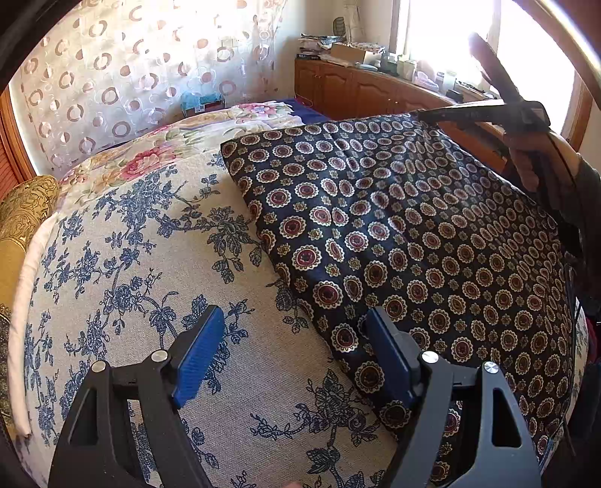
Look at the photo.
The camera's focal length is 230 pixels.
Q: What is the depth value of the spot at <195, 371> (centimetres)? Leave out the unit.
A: 7.6
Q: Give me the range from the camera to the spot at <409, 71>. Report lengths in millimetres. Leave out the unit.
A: 1035
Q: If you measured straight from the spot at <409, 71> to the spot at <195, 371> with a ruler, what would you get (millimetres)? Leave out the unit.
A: 1763
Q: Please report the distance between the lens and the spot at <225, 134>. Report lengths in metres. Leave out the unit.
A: 0.868
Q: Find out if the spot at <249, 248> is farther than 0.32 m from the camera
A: No
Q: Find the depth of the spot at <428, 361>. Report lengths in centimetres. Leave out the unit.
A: 6.5
